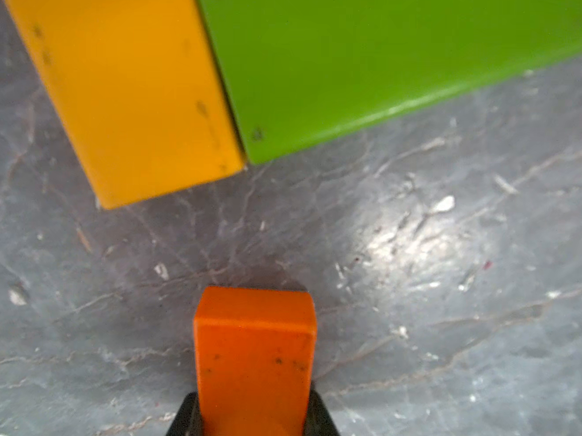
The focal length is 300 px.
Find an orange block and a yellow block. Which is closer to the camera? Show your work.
Orange block: at (254, 327), depth ≈ 7.0 cm
Yellow block: at (116, 42), depth ≈ 4.6 cm
Depths: 4.6 < 7.0
Closer to the camera: yellow block
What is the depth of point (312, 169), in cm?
6.6
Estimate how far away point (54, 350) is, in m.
0.095
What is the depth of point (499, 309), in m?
0.077
